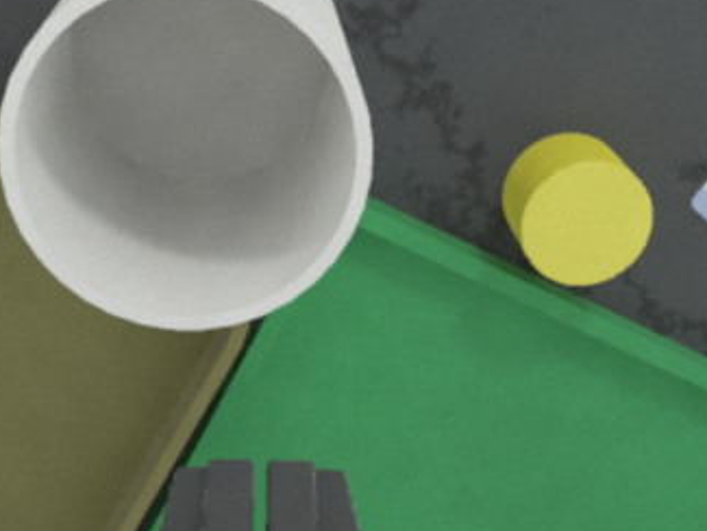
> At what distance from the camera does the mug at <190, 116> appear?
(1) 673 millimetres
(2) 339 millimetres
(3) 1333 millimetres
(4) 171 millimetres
(2) 339 millimetres
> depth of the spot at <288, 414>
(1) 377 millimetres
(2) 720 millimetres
(1) 377 millimetres
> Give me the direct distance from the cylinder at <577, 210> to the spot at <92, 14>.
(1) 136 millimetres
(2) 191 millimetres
(1) 136 millimetres
